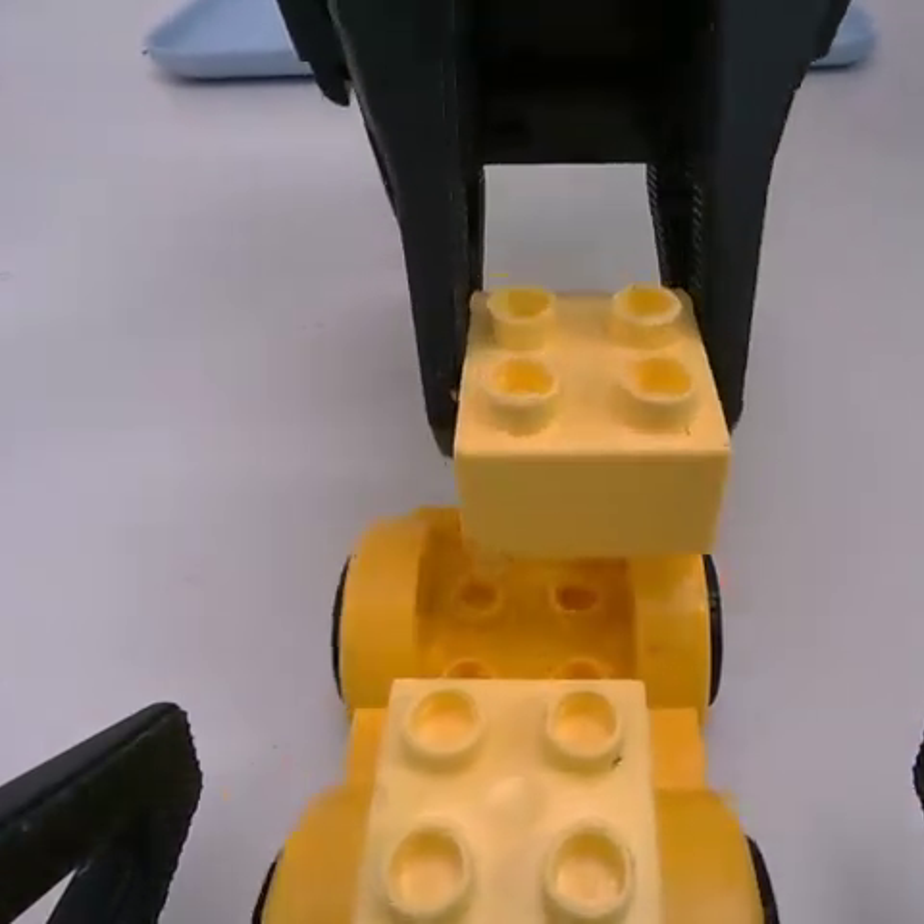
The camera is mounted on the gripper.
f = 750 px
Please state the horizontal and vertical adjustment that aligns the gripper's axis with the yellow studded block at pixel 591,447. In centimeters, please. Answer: right: 0.4, up: 3.5
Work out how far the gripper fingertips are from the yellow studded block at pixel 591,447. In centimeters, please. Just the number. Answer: 3.8
